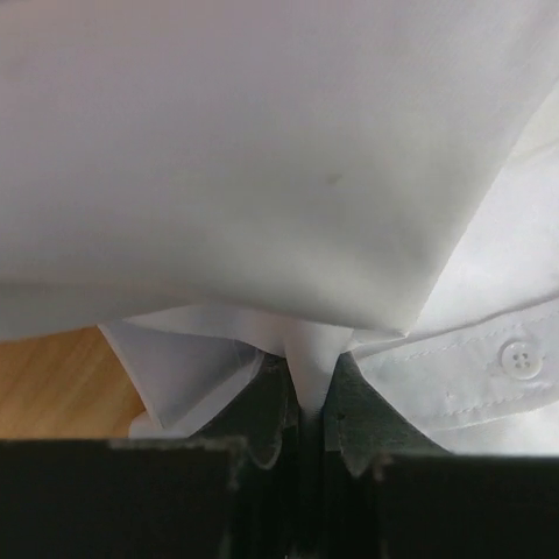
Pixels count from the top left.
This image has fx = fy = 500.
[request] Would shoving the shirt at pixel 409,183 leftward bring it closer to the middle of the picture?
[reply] yes
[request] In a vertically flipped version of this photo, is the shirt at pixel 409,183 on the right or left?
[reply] right
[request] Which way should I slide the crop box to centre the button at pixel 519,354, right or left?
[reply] right
